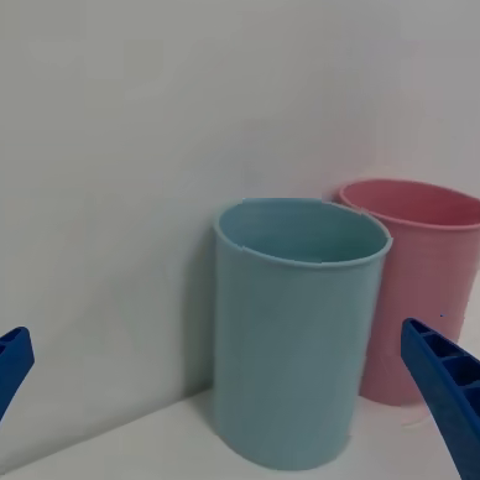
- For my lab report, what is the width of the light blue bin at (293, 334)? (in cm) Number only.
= 14.5
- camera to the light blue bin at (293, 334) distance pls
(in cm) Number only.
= 41.2
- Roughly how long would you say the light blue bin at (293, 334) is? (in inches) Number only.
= 10.6
